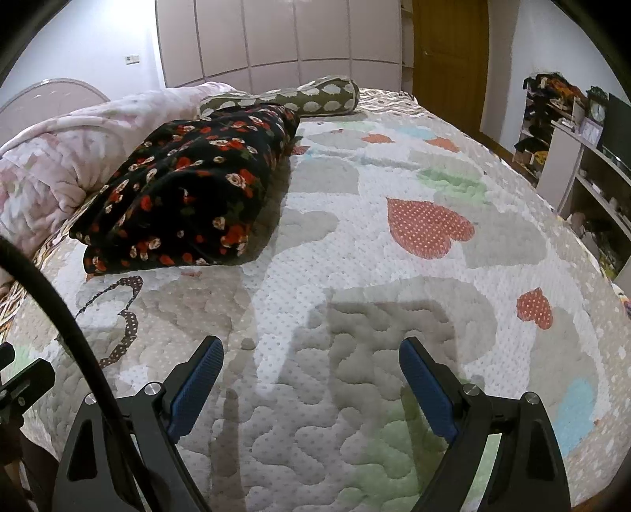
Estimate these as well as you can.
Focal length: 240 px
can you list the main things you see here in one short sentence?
there's a bed with a patterned quilt, a folded black floral cloth, a green bolster, a pink blanket, a wooden door, some cluttered shelves and the gripper's jaws.
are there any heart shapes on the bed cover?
yes, there are red hearts on it
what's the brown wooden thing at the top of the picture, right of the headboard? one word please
door
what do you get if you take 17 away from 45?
you get 28
Which is more close to camera, the spot at pixel (192, 210) or the green bolster pillow at (292, 97)? Reply in plain English.
When the spot at pixel (192, 210) and the green bolster pillow at (292, 97) are compared by distance to the camera, the closer is the spot at pixel (192, 210).
